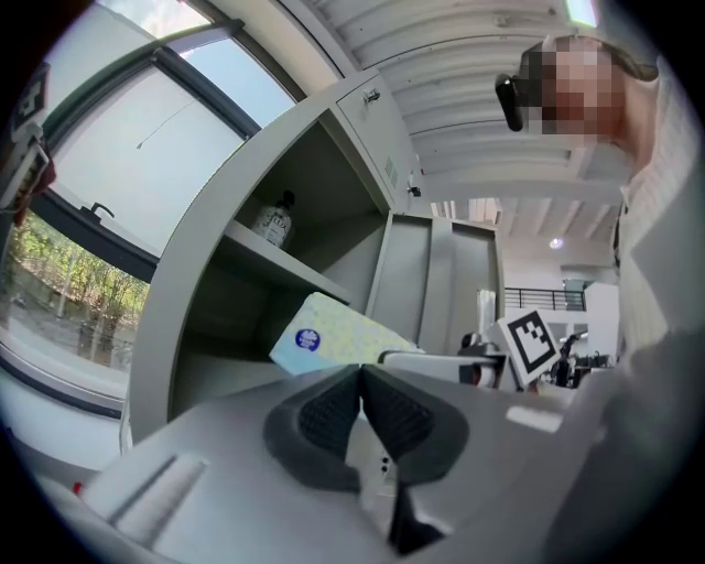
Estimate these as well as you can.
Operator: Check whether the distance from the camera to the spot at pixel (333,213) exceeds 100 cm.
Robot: no
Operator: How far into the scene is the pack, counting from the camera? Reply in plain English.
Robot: Depth: 14.2 cm.
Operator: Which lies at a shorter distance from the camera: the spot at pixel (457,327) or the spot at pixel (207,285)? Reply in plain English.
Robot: The spot at pixel (457,327), I think.
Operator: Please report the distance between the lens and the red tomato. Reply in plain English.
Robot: This photo doesn't show any red tomato.
